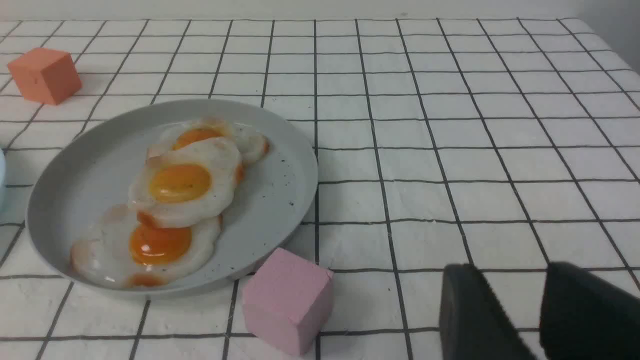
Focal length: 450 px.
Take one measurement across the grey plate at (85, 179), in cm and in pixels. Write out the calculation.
Physical size ≈ 18.2 cm
Edges: (26, 220), (317, 178)
Size in pixels = √((317 − 26)² + (220 − 178)²) = 294 px
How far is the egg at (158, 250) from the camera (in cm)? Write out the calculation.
Physical size ≈ 8.3 cm
Edges: (76, 241), (210, 257)
Size in pixels = √((210 − 76)² + (257 − 241)²) = 135 px
Depth = focal length × physical size / size in pixels = 450 × 8.3 / 135 = 27.7 cm
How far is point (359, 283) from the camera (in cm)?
26.4
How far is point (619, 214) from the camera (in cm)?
30.4
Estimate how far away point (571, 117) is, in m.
0.388
